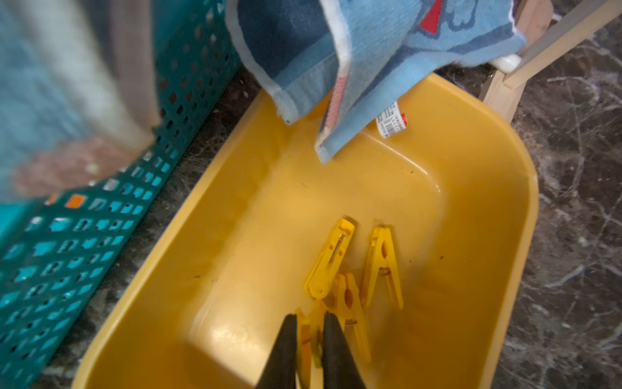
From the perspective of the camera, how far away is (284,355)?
0.068 m

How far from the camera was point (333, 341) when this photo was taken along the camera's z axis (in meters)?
0.073

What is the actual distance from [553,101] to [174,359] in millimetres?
379

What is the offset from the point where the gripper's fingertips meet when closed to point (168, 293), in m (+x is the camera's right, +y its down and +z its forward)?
(-0.074, -0.005, 0.020)

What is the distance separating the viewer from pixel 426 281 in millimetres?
159

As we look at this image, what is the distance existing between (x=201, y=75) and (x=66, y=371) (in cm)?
19.3

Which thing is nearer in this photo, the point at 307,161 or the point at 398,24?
the point at 398,24

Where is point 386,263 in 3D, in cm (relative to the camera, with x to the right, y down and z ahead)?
(5.6, 4.2, 15.4)

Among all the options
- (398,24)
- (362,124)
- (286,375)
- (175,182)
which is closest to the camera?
(286,375)

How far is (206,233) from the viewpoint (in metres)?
0.123

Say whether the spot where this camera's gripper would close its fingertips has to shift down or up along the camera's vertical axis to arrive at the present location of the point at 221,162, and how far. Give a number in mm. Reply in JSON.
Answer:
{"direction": "up", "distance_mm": 68}

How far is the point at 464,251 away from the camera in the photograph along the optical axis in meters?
0.141

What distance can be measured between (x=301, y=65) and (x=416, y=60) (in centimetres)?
6.9

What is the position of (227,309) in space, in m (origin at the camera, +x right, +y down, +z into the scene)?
(-0.055, 0.071, 0.150)

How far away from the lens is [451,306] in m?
0.132

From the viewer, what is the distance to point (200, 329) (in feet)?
0.481

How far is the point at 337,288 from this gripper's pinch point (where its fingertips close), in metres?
0.058

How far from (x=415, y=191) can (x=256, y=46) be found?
14.8 cm

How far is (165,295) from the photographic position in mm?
113

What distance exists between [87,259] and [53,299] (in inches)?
0.83

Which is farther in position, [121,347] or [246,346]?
[246,346]

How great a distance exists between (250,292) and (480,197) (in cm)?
16.8

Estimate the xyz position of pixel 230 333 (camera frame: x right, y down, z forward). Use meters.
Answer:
(-0.053, 0.084, 0.148)

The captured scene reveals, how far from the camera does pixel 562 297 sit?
0.559ft

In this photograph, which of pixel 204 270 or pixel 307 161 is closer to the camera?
pixel 204 270

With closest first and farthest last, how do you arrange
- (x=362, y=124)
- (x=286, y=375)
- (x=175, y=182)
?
(x=286, y=375) → (x=362, y=124) → (x=175, y=182)

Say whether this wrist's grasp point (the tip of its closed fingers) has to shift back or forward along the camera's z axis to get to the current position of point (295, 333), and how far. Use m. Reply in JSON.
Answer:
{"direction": "back", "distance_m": 0.018}
